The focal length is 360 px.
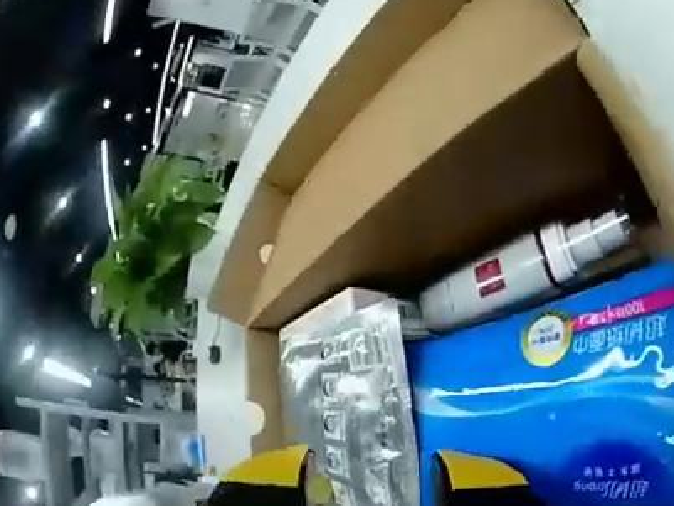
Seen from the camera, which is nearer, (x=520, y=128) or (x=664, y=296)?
(x=664, y=296)

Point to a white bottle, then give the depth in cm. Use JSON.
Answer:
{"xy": [520, 268], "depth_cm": 13.4}

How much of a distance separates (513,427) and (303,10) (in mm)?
2804

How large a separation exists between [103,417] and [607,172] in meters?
2.523

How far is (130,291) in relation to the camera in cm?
58.0

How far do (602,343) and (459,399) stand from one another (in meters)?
0.058

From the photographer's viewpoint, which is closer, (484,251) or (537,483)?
(537,483)

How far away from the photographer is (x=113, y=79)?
3.878 m

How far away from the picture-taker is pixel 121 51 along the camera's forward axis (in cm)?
381.3

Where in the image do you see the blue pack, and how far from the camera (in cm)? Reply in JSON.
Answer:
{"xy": [562, 414], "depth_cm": 7.7}

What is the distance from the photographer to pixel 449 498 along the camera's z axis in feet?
0.224

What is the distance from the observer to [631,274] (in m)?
0.074

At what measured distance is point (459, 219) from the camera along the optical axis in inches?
5.46

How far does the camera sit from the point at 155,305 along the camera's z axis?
597 mm

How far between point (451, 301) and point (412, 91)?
11.4cm

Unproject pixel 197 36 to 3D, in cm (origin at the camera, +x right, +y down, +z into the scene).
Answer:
(-227.7, -354.8, 463.1)

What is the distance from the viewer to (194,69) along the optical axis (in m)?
5.085

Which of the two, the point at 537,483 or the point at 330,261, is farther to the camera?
the point at 330,261

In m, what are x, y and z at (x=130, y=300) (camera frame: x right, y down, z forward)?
(-0.389, 0.077, 0.580)
